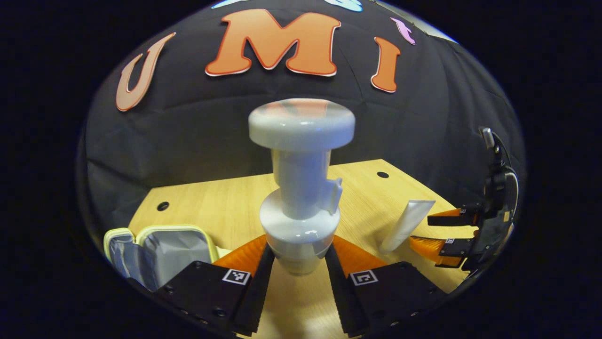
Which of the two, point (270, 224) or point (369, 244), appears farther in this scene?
point (369, 244)

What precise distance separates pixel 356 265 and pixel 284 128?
0.10 m

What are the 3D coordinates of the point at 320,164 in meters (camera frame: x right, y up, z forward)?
(0.008, 0.004, 0.063)

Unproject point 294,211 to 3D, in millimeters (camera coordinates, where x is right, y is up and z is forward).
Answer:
(-4, -24, 79)

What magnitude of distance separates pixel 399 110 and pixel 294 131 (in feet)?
2.38

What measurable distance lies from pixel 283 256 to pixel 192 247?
12.02 inches

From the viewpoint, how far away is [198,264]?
6.0 cm

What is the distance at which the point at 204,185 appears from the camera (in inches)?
18.42

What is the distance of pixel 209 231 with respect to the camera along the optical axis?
29.8 centimetres

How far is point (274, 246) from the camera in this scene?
9.2 cm

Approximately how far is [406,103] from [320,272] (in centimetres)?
80.0

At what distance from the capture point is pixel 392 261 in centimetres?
22.2

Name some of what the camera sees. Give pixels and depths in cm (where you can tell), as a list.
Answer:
- white pump bottle (301, 188): 6.9 cm
- suitcase (160, 252)
- tube (407, 223): 18.7 cm
- wooden table (225, 212): 36.8 cm

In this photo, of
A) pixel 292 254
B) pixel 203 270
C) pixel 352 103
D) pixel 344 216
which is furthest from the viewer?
pixel 352 103

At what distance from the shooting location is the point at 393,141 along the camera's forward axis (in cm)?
63.9

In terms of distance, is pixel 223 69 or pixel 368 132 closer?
pixel 223 69

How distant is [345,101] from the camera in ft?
1.52

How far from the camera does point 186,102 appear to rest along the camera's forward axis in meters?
0.29
